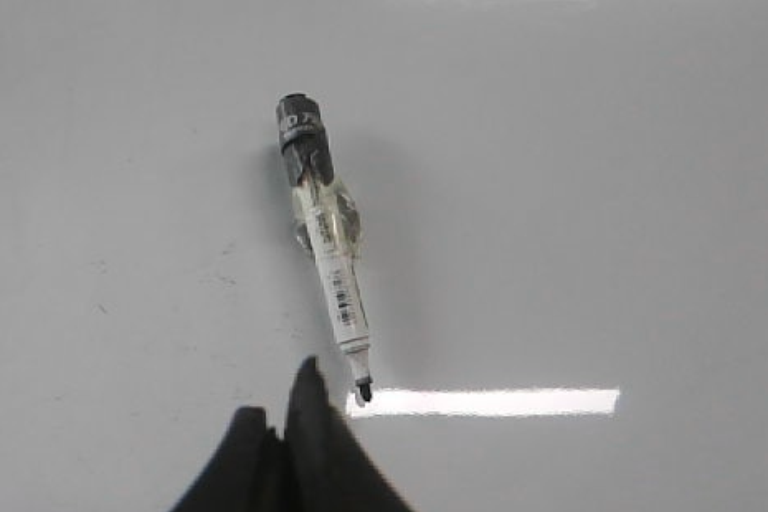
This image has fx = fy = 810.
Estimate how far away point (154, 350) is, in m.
0.358
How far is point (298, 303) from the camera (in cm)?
36.3
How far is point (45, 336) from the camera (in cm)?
35.9
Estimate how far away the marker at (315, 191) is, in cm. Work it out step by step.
True span: about 11.1 cm
Edge pixels: (281, 98), (369, 338)
Span in pixels = sqrt((369 - 281)^2 + (338 - 98)^2) = 256 px
Depth = focal length * true span / span in pixels = 810 * 11.1 / 256 = 35.1 cm
